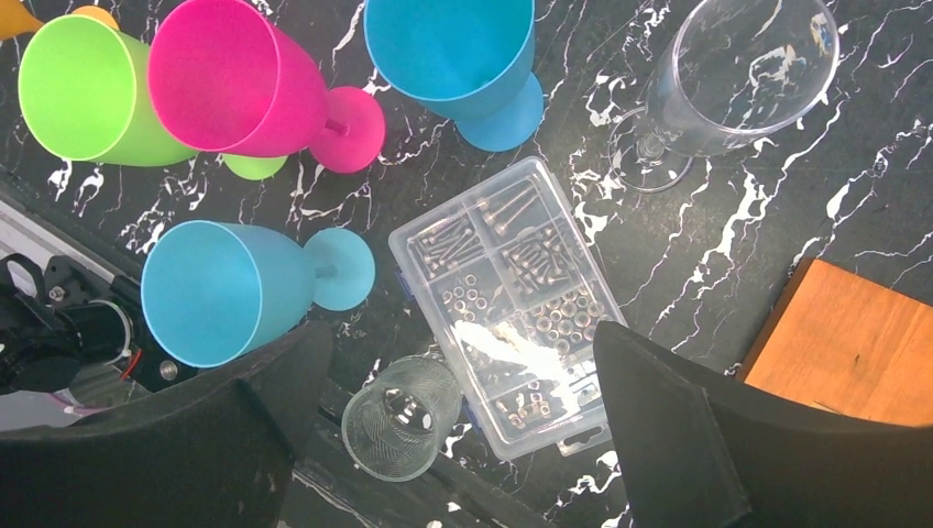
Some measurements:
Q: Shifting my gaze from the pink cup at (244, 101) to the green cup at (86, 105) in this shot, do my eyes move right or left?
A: left
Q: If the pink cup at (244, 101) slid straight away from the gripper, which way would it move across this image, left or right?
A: left
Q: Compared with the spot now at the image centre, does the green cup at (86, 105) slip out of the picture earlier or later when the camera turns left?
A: later
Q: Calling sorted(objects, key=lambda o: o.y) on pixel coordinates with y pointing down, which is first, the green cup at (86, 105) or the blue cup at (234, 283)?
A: the green cup
